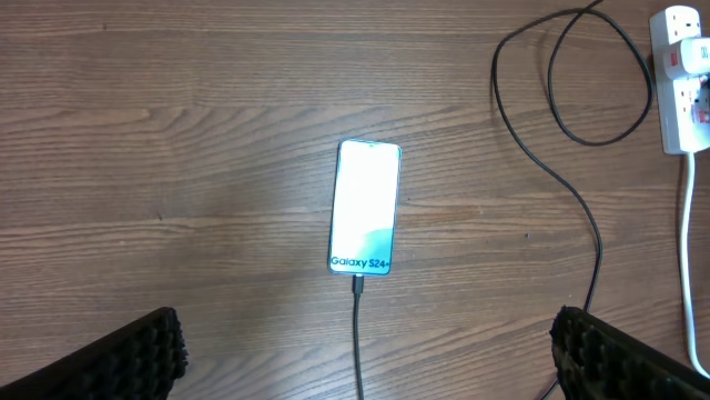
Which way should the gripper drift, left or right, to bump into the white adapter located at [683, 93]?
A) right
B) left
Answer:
A)
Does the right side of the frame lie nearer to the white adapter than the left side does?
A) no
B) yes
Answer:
B)
